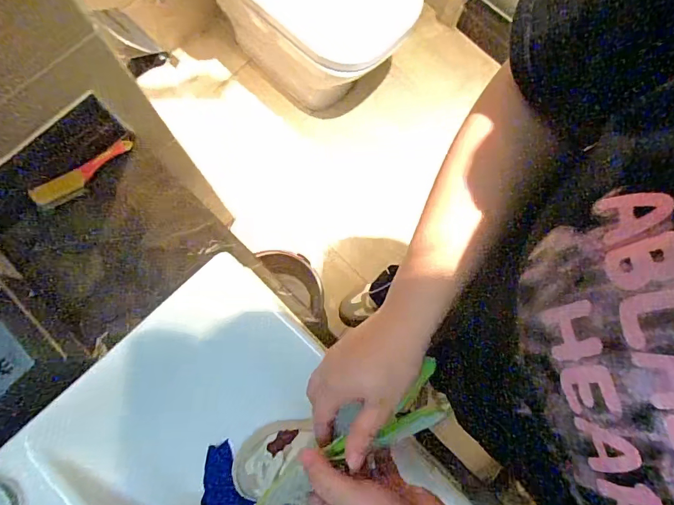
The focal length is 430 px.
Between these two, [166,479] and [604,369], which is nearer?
[604,369]

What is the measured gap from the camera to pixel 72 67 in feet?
1.946

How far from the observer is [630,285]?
168 millimetres

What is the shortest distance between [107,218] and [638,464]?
0.700m

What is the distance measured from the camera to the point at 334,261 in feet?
4.382

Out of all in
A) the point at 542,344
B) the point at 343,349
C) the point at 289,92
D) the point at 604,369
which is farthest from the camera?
the point at 289,92

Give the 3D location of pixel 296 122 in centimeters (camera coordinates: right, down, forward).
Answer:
(-14.5, -46.6, 152.1)

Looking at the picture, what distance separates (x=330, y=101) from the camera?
1478 millimetres

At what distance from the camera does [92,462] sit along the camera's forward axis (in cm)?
53.9

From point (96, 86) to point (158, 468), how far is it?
21.90 inches

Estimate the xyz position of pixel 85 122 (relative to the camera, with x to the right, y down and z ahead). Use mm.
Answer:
(-374, -193, 634)

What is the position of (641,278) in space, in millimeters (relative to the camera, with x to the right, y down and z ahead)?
(118, 10, 165)

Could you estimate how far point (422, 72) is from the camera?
4.837ft

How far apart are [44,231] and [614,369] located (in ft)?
2.316

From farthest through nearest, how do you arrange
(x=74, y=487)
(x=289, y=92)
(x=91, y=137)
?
(x=289, y=92) > (x=91, y=137) > (x=74, y=487)

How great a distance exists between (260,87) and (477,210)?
4.221 feet

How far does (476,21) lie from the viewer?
1.478m

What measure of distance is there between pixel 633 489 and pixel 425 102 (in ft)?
4.962

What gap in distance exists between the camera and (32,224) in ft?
2.024

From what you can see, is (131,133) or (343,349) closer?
(343,349)

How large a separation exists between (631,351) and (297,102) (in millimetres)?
1441

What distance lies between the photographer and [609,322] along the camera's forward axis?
177 millimetres

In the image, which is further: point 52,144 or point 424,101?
point 424,101
